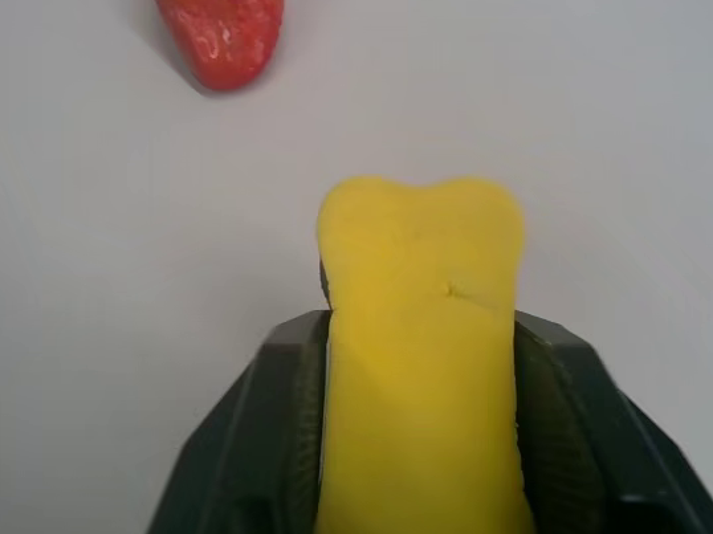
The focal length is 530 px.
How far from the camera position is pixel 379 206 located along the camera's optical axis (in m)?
0.096

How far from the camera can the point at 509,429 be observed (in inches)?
2.88

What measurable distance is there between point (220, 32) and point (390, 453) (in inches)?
7.18

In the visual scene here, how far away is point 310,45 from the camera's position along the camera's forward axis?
22.9cm

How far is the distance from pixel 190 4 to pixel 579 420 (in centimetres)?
20.0

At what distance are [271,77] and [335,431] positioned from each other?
0.186 metres

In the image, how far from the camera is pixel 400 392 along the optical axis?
73mm

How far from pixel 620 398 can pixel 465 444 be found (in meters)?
0.021

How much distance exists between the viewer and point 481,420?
72mm

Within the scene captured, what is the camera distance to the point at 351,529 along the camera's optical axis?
0.067 meters

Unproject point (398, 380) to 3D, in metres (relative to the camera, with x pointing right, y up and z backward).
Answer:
(0.006, -0.016, -0.074)

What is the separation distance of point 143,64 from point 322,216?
17.5cm

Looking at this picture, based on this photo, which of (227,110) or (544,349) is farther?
(227,110)

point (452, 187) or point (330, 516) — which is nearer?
point (330, 516)

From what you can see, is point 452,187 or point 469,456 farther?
point 452,187

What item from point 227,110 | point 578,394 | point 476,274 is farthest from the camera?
point 227,110

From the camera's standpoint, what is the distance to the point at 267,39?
0.674 ft

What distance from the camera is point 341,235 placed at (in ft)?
0.302

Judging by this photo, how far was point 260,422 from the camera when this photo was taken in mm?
60

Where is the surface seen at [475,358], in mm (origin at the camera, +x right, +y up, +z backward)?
(18, -14, -77)

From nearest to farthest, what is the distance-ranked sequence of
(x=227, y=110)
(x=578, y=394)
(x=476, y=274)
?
(x=578, y=394) → (x=476, y=274) → (x=227, y=110)

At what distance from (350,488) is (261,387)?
0.72 inches

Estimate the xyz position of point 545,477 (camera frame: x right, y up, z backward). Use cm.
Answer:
(2.5, -2.7, -6.6)
